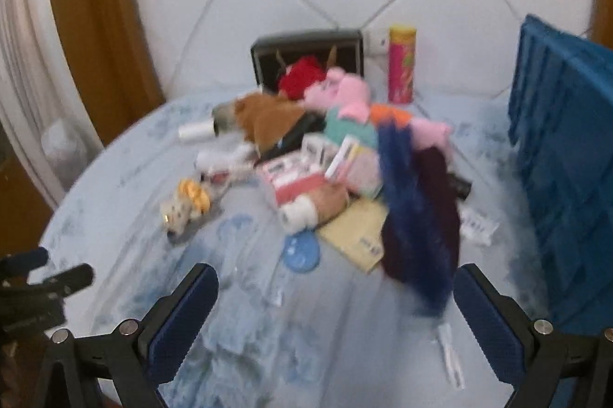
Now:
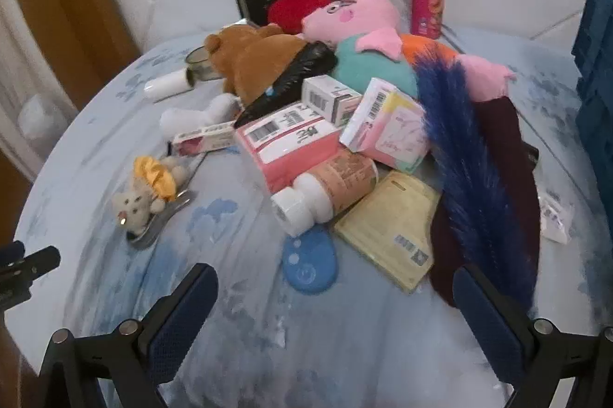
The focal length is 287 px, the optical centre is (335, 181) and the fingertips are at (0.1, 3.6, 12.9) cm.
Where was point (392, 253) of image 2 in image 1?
[356, 248]
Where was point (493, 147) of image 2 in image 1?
[423, 181]
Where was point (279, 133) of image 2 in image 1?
[286, 170]
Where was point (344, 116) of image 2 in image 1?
[328, 161]
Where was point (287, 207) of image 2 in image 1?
[289, 215]
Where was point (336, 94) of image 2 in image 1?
[323, 146]
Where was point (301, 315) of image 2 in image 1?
[293, 287]
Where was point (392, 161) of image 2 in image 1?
[358, 189]
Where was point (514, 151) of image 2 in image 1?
[439, 183]
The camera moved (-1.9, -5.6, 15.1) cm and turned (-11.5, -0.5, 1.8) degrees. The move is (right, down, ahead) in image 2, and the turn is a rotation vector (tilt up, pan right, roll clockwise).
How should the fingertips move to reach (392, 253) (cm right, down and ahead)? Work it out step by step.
Same point in image 1: (356, 248)
Lens distortion: small
Corrected for the turn = (356, 248) rotated by (11.5, 0.5, -1.8) degrees = (359, 189)
Disparity in y = 189 - 253 = -64 px
Pixels from centre = 189 - 181 = 8 px
Depth = (focal length * move down - pixels from centre * move ahead) / disparity = (287 * (-5.6) - 8 * 15.1) / (-64) = (-1607.2 - 120.8) / (-64) = -1728 / (-64) = 27.0 cm
Right of the camera ≈ 5.6 cm
Down from the camera ≈ 7.0 cm
Offset = (right, down, depth) - fingertips = (5.6, 7.0, 27.0) - (0.1, 3.6, 12.9) = (5.5, 3.4, 14.1) cm
If I closed now, would that point be between the fingertips? no
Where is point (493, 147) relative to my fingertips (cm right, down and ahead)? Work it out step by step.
Same point in image 1: (423, 181)
Lens distortion: too large to triangulate
Depth ≈ 23.3 cm
Right of the camera ≈ 14.5 cm
Down from the camera ≈ -3.1 cm
Offset = (right, down, depth) - fingertips = (14.5, -3.1, 23.3) - (0.1, 3.6, 12.9) = (14.4, -6.7, 10.4) cm
If I closed now, would that point be between the fingertips? no
